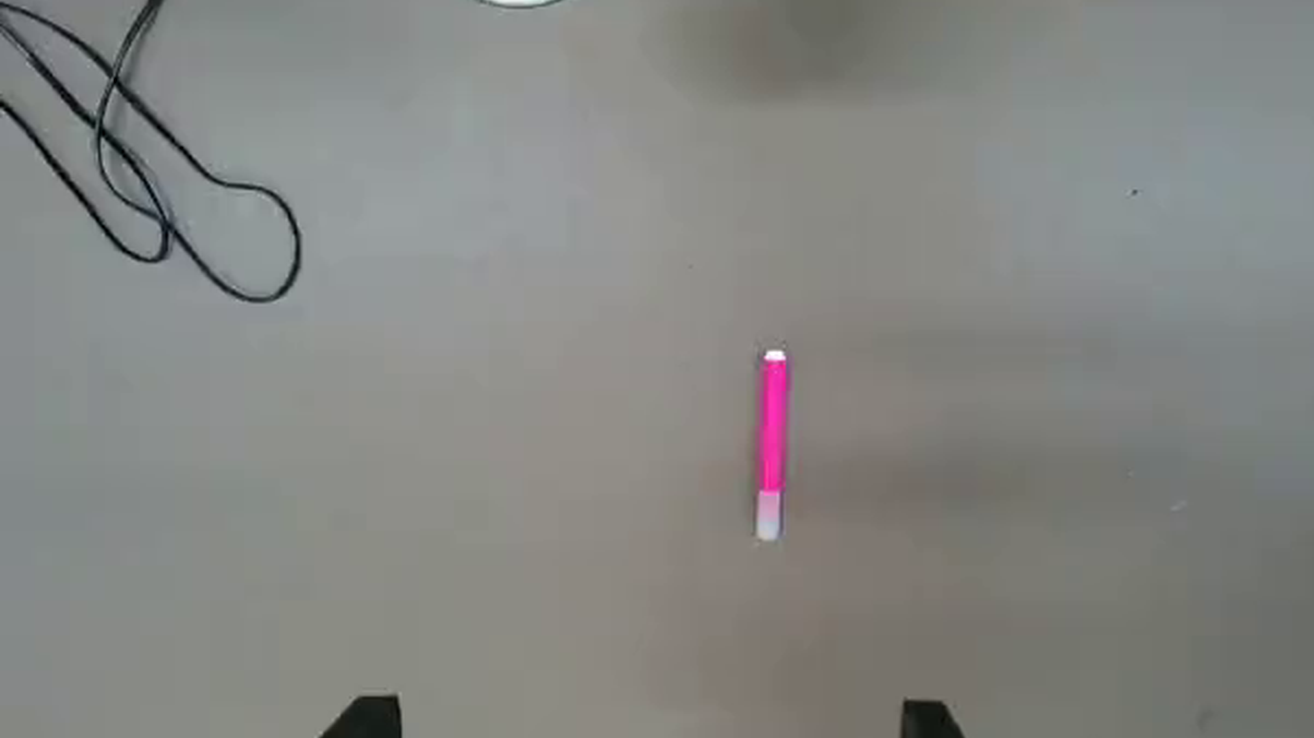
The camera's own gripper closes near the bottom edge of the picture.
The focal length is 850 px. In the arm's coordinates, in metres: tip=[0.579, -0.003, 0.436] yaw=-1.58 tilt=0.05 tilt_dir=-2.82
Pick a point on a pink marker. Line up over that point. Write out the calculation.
Pink marker: pixel (773, 365)
Spot straight below the gripper: (690, 399)
Offset right in the image: about 0.057 m
Offset up in the image: about 0.024 m
Image right, in the arm's axes = (cos(yaw), sin(yaw)) = (cos(-1.58), sin(-1.58)) = (-0.009, -1.000)
Image up, in the arm's axes = (-sin(yaw), cos(yaw)) = (1.000, -0.009)
Move = offset right * image right + offset up * image up = 0.057 * (-0.009, -1.000) + 0.024 * (1.000, -0.009) = (0.023, -0.057) m
Target = tip + move = (0.579, -0.003) + (0.023, -0.057) = (0.602, -0.060) m
Length of the move = sqrt(0.023^2 + (-0.057)^2) = 0.061 m
Already lined up (within 0.02 m)? 0.061 >= 0.02, so no
